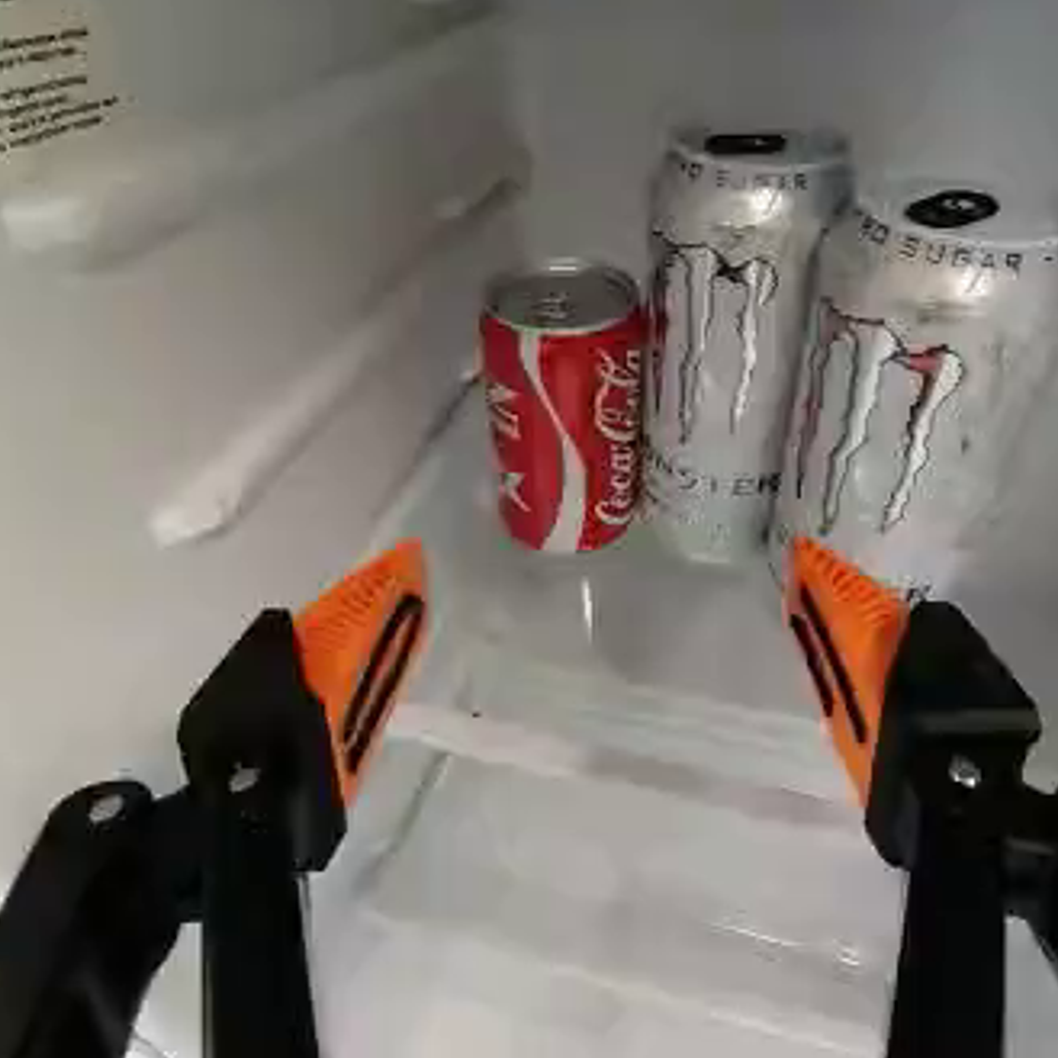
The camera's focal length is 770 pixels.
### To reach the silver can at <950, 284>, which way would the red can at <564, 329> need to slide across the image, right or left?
right

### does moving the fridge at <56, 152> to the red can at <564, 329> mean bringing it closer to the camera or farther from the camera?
farther

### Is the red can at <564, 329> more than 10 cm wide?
no

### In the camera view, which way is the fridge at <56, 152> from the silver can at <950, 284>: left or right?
left

